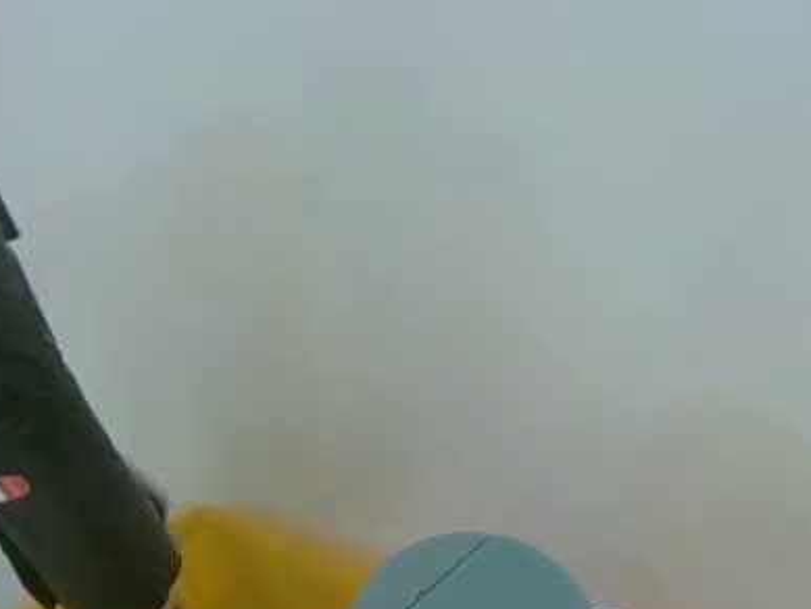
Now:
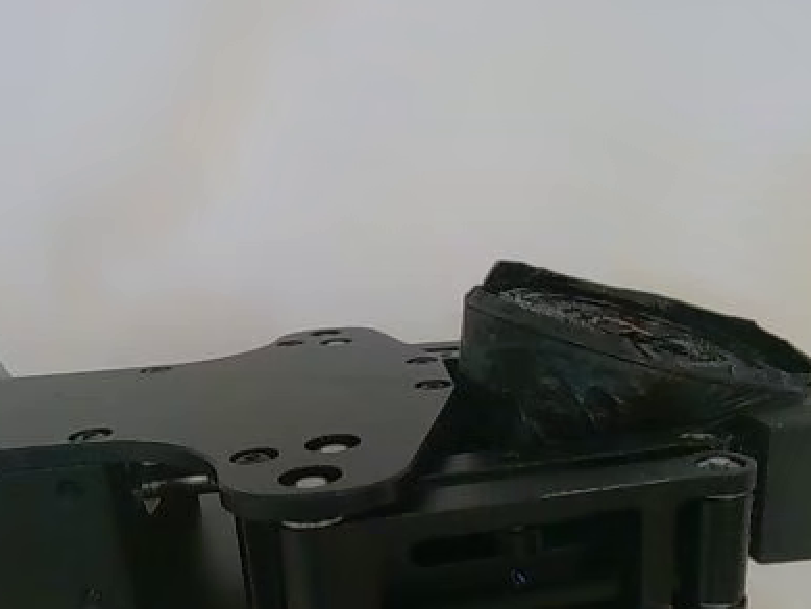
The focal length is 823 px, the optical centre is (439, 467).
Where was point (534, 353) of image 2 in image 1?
moved
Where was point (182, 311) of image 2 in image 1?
[367, 79]
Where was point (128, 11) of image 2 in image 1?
out of view
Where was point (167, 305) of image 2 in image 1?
[354, 77]
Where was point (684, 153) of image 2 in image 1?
out of view
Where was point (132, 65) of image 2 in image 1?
out of view
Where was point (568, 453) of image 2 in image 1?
on the gripper
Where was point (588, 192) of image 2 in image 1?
out of view
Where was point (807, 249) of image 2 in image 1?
out of view
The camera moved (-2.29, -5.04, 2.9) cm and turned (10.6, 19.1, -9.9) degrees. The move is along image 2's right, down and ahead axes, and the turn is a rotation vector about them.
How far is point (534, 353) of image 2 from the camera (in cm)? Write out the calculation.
In image 1: it moved, so can't triangulate
Depth by eye ~ 10.2 cm
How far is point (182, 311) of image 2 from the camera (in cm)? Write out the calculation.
In image 1: (367, 79)
Lens distortion: small
Without the rotation = (367, 79) rotated by (-10.6, -19.1, 9.9) degrees = (146, 201)
Disparity in y = 201 - 311 = -110 px
Pixels from centre = 201 - 467 = -266 px
Depth = (focal length * move down - pixels from centre * move ahead) / disparity = (823 * (-5.04) - (-266) * 2.9) / (-110) = (-4147.92 - (-771.4)) / (-110) = -3376.52 / (-110) = 30.7 cm
